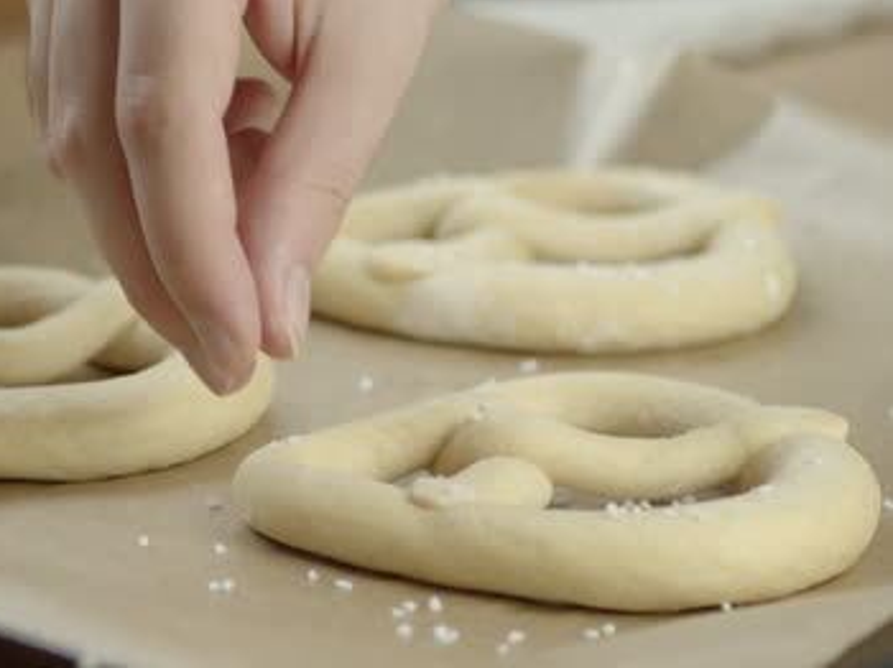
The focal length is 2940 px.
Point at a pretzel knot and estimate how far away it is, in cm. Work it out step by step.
Position in the image: (583, 455)
Opposite edges: (236, 485), (878, 501)
Size in pixels = √((878 - 236)² + (501 - 485)²) = 642 px
Actual size ≈ 12.0 cm
Depth = focal length · actual size / size in pixels = 2940 · 12.0 / 642 = 55.0 cm
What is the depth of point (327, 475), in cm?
55.4
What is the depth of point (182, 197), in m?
0.469
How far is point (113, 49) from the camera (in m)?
0.470
